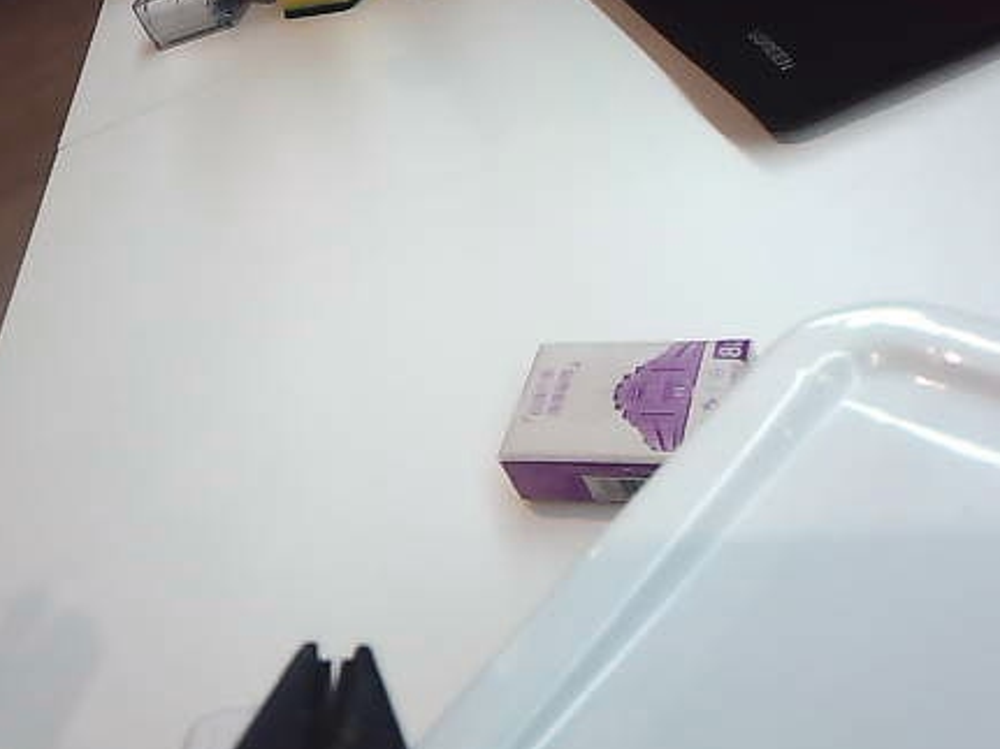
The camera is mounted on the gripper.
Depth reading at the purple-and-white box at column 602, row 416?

33.7 cm.

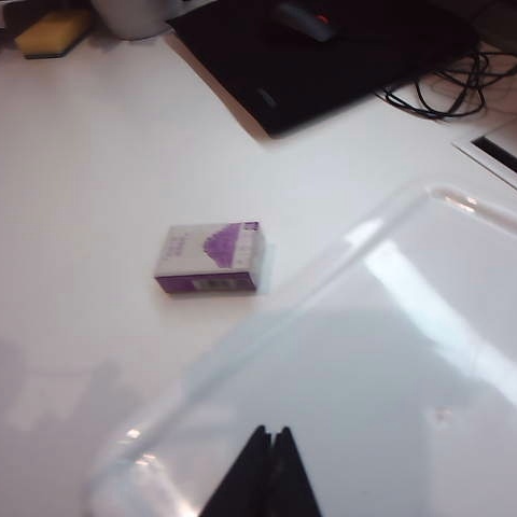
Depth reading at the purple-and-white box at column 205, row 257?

36.9 cm.

